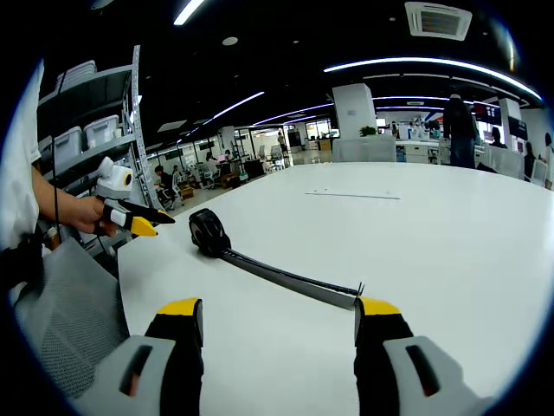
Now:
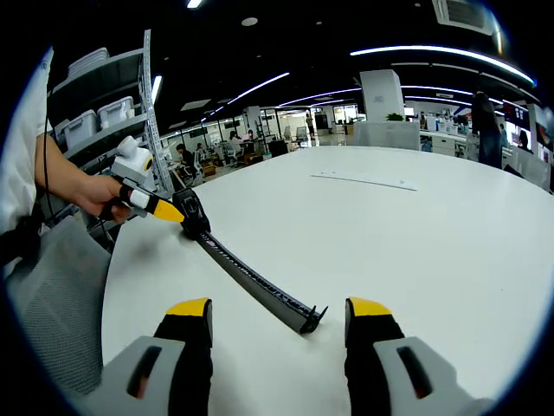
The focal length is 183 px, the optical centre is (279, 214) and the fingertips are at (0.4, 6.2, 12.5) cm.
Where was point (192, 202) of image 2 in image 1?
[216, 222]
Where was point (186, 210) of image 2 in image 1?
[209, 229]
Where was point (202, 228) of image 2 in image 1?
[224, 246]
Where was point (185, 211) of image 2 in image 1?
[208, 231]
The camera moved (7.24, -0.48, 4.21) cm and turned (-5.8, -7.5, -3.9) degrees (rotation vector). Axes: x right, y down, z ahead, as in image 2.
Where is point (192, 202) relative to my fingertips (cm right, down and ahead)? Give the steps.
Same point in image 1: (216, 222)
Lens distortion: too large to triangulate
Depth by eye ~ 29.3 cm
Right of the camera ~ -15.2 cm
Down from the camera ~ -2.0 cm
From the fingertips = (right, down, depth) - fingertips = (-15.2, -2.0, 29.3) - (0.4, 6.2, 12.5) = (-15.6, -8.2, 16.8) cm
Would the fingertips close on that exact spot? no
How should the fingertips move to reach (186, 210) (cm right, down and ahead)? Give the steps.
Same point in image 1: (209, 229)
Lens distortion: too large to triangulate
Depth by eye ~ 28.6 cm
Right of the camera ~ -16.0 cm
Down from the camera ~ -0.7 cm
From the fingertips = (right, down, depth) - fingertips = (-16.0, -0.7, 28.6) - (0.4, 6.2, 12.5) = (-16.4, -6.9, 16.1) cm
Would the fingertips close on that exact spot? no
